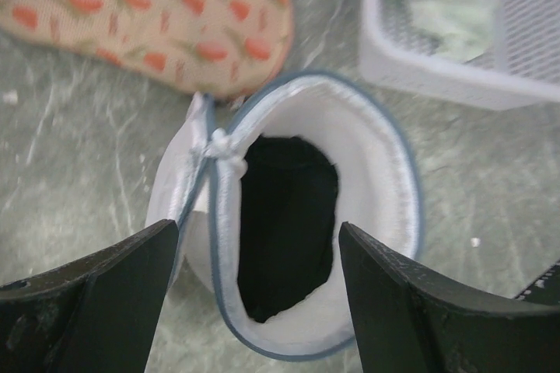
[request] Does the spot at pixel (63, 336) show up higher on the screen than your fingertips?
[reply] no
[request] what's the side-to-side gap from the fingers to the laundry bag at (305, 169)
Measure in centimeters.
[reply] right 3.6cm
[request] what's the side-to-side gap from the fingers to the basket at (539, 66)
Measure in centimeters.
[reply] right 31.5cm
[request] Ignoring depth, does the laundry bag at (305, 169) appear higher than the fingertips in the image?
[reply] yes
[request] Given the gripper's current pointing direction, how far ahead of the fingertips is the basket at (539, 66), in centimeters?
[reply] 27.7cm
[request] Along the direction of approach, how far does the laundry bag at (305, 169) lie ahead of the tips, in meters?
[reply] 0.132m
